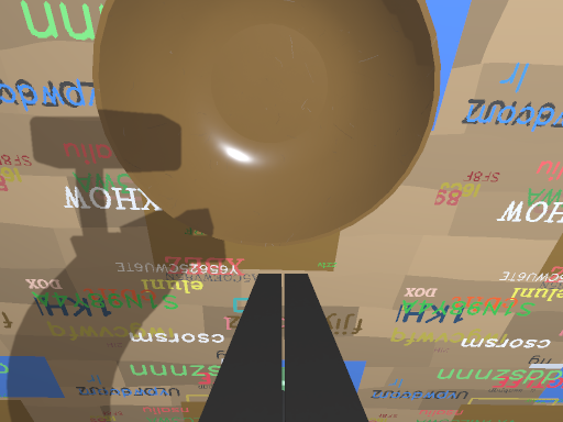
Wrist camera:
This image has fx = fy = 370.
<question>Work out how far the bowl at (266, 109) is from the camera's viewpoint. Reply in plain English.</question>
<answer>The depth of the bowl at (266, 109) is 24.8cm.</answer>
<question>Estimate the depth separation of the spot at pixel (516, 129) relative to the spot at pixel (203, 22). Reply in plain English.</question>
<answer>In this image, the spot at pixel (516, 129) is behind the spot at pixel (203, 22) by roughly 5.0cm.</answer>
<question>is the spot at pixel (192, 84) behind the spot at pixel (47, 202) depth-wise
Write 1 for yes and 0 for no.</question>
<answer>0</answer>
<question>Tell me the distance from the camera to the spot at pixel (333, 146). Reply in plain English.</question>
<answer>The estimated depth of the spot at pixel (333, 146) from the camera is 25.5cm.</answer>
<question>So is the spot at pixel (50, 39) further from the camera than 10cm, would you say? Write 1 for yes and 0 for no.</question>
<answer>1</answer>
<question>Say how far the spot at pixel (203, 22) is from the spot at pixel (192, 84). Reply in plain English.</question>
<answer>The real-world distance between the spot at pixel (203, 22) and the spot at pixel (192, 84) is approximately 3.8cm.</answer>
